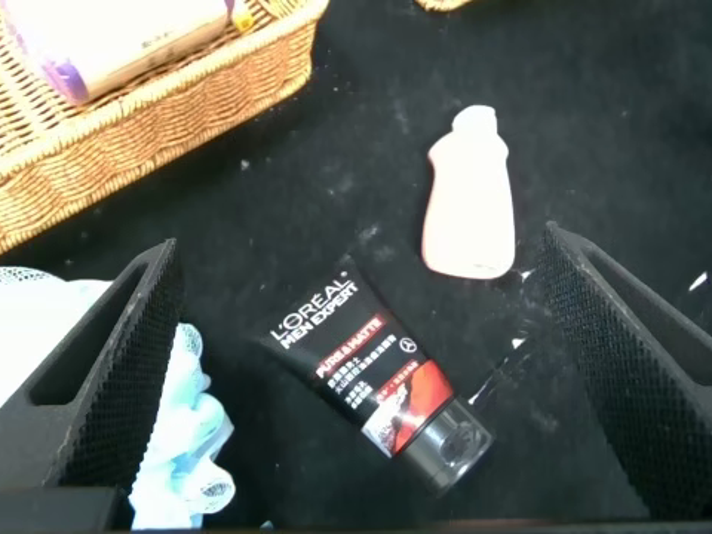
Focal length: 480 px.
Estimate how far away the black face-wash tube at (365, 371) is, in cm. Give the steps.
Real size ≈ 12.1 cm
Edge pixels: (303, 299), (457, 479)
Apparent size = √((457 - 303)² + (479 - 299)²) = 237 px
Depth = focal length × real size / apparent size = 480 × 12.1 / 237 = 24.5 cm
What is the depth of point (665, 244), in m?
0.332
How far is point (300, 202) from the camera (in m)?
0.299
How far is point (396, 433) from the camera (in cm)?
22.7
